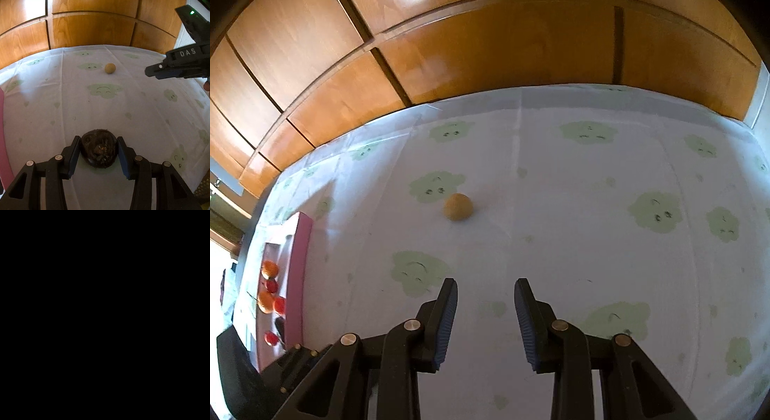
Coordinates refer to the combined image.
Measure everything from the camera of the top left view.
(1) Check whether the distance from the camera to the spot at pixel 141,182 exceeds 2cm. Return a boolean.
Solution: true
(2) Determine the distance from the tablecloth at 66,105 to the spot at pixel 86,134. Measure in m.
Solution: 0.070m
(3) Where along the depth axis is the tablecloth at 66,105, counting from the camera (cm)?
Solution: 15.2cm
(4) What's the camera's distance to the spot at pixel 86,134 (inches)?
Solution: 4.1in
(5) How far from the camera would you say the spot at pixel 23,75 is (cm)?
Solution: 19.3cm
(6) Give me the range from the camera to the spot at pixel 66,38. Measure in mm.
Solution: 316mm
